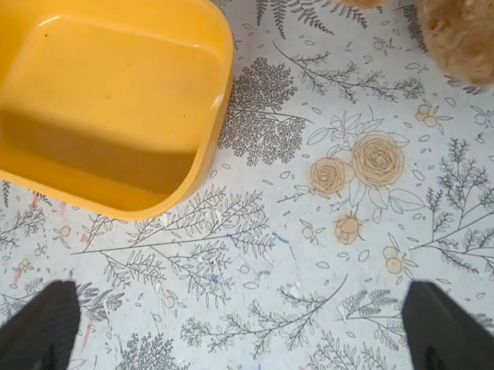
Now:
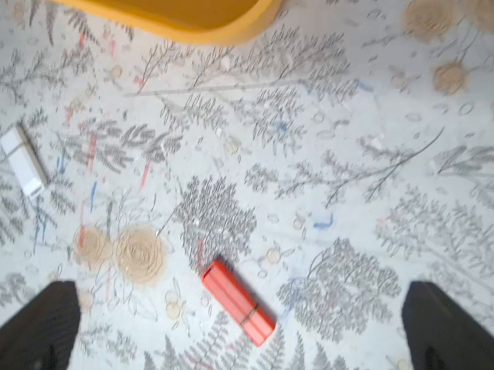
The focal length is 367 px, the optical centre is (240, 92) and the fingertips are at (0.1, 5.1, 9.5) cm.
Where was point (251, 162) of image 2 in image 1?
[187, 316]
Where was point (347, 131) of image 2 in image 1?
[269, 281]
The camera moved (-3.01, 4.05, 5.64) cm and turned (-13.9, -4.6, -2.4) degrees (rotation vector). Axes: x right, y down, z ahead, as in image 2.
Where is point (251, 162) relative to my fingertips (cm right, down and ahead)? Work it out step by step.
Same point in image 1: (187, 316)
Lens distortion: small, but non-square pixels can throw off triangulation
Depth by eye ≈ 25.5 cm
Right of the camera ≈ 0.8 cm
Down from the camera ≈ 4.5 cm
From the fingertips = (right, down, depth) - fingertips = (0.8, 4.5, 25.5) - (0.1, 5.1, 9.5) = (0.7, -0.6, 16.0) cm
Between the fingers? no
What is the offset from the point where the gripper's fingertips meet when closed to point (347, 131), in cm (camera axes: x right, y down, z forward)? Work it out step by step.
Same point in image 1: (269, 281)
Lens distortion: small
With the camera's turn undone = (269, 281) rotated by (13.9, 4.6, 2.4) degrees = (290, 182)
Parallax in x = 290 - 347 = -57 px
Pixels from centre = 290 - 240 = 50 px
Depth = (focal length * move right - pixels from centre * move ahead) / parallax = (367 * (-3.01) - 50 * 5.64) / (-57) = (-1104.67 - 282) / (-57) = -1386.67 / (-57) = 24.3 cm
Right of the camera ≈ 7.0 cm
Down from the camera ≈ 2.4 cm
From the fingertips = (right, down, depth) - fingertips = (7.0, 2.4, 24.3) - (0.1, 5.1, 9.5) = (6.9, -2.7, 14.8) cm
Between the fingers? no
